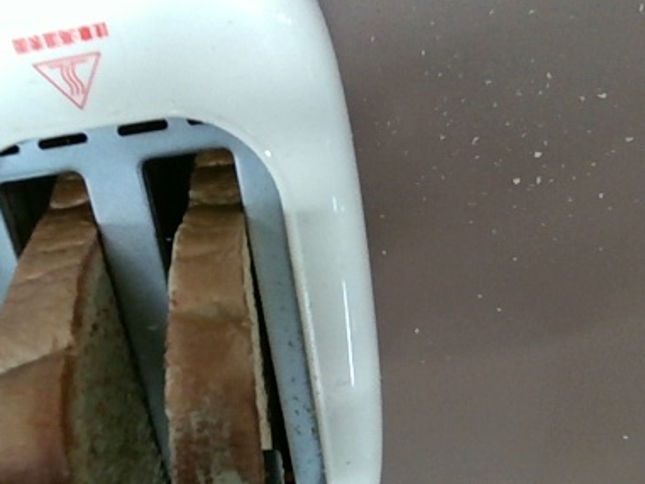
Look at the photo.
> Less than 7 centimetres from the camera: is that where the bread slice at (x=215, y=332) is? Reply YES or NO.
NO
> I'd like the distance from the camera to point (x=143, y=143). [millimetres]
171
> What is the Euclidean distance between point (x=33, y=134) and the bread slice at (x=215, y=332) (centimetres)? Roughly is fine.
7
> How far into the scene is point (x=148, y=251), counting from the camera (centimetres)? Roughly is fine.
18
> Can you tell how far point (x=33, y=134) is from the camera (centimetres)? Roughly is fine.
16
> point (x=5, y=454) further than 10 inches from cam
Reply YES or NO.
NO
